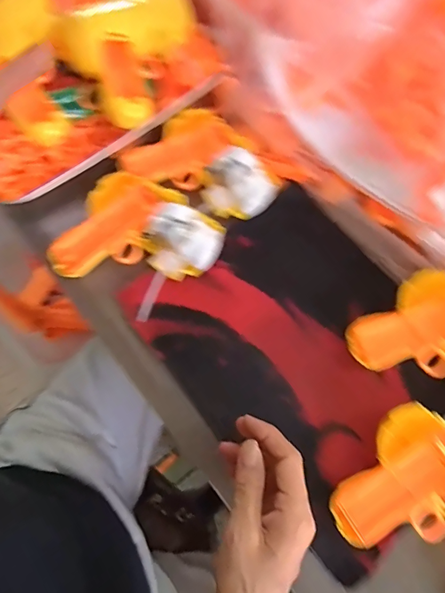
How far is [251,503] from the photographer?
0.28 m

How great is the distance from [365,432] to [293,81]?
32.3cm

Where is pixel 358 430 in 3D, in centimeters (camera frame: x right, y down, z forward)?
(12.1, 12.0, 37.3)

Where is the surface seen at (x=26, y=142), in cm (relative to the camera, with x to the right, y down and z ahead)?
(-19.5, -15.4, 41.5)

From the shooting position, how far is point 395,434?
349mm

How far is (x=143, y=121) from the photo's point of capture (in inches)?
16.41

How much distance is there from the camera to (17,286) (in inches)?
26.67

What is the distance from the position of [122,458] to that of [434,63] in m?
0.51

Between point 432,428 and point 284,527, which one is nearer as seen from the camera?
point 284,527

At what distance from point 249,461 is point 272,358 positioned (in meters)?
0.13

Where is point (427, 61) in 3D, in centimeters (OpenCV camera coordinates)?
(17.8, -20.3, 36.1)

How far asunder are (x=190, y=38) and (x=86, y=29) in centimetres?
10.1

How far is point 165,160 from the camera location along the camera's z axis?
45.4 cm

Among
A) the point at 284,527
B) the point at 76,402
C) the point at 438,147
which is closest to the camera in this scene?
the point at 284,527

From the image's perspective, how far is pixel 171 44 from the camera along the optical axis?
17.09 inches

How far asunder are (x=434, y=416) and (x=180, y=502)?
0.34 metres

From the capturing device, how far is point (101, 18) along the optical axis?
0.40m

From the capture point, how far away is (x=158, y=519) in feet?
1.72

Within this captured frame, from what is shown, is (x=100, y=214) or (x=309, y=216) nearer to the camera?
(x=100, y=214)

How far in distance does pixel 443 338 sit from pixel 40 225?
0.42 m

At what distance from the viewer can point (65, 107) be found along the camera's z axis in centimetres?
42.1

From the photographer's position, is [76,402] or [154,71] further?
[76,402]

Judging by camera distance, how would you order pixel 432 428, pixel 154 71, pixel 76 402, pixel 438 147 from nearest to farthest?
pixel 432 428 → pixel 438 147 → pixel 154 71 → pixel 76 402
